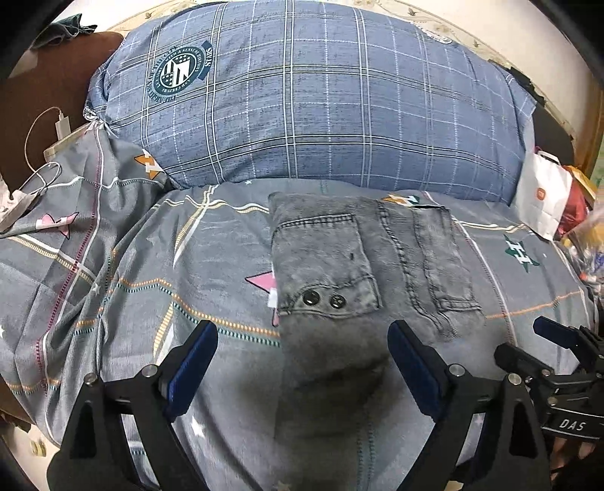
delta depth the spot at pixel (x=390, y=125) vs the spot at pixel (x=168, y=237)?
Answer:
by 10.3 centimetres
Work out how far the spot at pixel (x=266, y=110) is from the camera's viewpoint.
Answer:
That's 38.7 centimetres.
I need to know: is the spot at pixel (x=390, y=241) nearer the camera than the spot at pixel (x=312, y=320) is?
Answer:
nope
